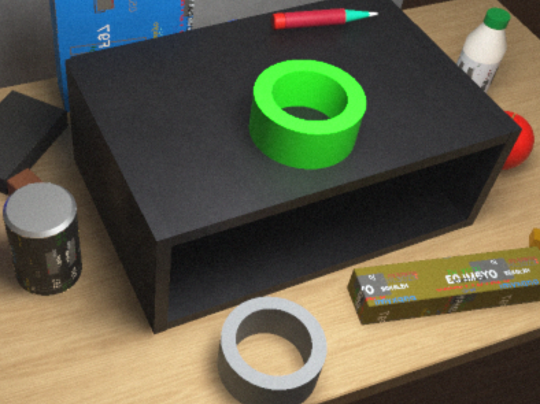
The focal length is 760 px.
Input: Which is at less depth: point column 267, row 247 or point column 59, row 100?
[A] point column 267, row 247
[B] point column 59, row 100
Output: A
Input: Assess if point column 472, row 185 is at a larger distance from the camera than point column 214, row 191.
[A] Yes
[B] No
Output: A
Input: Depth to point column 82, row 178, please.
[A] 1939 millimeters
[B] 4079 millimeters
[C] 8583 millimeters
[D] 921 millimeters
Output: D
